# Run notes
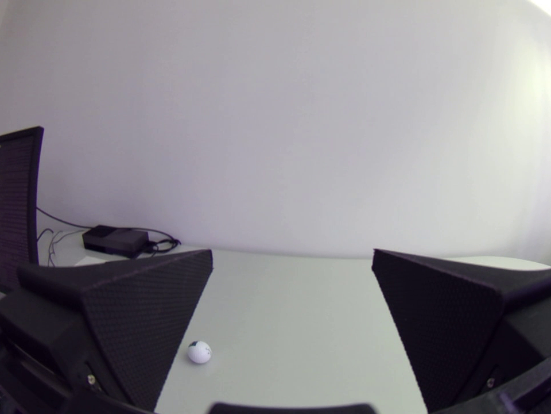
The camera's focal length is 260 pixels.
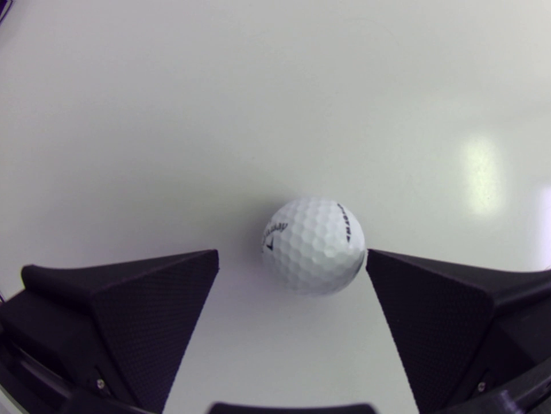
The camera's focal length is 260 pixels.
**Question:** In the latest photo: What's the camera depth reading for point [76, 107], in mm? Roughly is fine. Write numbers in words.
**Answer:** one hundred thirty-two millimetres

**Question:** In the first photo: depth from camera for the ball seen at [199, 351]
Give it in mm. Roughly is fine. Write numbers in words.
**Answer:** three hundred ninety-one millimetres

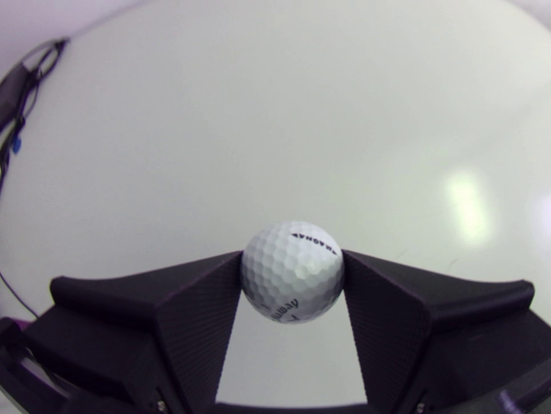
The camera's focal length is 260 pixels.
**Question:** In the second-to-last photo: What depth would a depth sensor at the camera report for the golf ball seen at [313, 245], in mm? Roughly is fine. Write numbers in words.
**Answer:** ninety-six millimetres

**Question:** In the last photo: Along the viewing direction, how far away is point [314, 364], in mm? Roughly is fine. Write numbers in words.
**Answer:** two hundred twelve millimetres

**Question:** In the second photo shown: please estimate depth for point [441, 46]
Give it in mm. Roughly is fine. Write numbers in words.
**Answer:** one hundred twenty millimetres

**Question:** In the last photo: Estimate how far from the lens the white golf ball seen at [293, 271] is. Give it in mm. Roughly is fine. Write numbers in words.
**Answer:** one hundred nine millimetres

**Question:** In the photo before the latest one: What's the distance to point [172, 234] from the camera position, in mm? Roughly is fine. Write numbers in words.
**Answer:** one hundred thirty-six millimetres

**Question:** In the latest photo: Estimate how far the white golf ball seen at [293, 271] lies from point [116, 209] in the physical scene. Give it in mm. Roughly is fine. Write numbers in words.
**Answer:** two hundred thirty-seven millimetres

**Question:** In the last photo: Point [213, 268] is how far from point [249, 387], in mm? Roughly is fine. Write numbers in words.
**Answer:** one hundred ninety-one millimetres

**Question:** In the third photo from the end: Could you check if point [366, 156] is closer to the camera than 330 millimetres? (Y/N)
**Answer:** N

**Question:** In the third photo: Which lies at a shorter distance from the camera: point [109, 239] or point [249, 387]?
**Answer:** point [249, 387]

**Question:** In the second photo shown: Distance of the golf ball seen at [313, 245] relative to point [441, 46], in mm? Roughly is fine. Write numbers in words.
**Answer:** one hundred fifty-three millimetres

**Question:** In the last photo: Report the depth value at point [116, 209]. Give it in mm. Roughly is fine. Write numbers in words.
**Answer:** two hundred fifty-four millimetres

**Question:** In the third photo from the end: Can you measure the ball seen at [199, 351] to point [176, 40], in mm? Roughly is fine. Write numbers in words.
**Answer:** eight hundred ninety-six millimetres

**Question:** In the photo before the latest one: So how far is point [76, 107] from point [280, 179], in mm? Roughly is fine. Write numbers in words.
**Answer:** one hundred fifty-one millimetres

